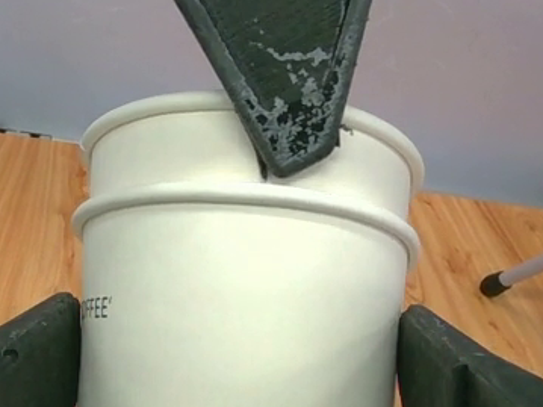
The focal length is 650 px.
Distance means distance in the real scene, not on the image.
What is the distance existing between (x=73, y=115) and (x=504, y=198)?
0.514m

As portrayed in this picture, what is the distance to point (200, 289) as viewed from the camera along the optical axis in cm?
11.4

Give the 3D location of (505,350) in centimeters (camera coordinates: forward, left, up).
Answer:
(53.7, -19.6, -12.3)

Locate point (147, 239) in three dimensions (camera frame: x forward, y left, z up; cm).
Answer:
(11.8, 2.3, -0.7)

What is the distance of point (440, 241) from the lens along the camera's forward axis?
62.9 cm

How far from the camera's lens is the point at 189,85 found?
641 millimetres

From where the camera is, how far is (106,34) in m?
0.594

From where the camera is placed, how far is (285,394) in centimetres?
11.2

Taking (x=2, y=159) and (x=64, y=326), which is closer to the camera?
(x=64, y=326)

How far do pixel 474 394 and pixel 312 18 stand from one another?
67mm

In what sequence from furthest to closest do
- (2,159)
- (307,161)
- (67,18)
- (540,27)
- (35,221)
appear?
(540,27), (67,18), (2,159), (35,221), (307,161)

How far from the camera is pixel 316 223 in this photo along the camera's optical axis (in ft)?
0.388

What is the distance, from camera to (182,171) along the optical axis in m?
0.120

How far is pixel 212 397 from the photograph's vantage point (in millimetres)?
110

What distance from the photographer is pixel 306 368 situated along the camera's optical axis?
0.114 meters

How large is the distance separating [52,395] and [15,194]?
41.9 centimetres

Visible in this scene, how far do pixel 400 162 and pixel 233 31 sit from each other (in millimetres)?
46

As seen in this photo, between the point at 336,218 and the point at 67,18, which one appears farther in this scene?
the point at 67,18

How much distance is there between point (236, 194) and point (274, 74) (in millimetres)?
22

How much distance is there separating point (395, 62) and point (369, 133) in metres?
0.549

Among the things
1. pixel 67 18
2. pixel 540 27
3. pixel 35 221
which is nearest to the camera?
pixel 35 221

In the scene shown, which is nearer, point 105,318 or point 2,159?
point 105,318

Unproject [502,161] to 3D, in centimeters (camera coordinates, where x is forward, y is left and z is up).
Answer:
(76.0, -26.9, 4.9)
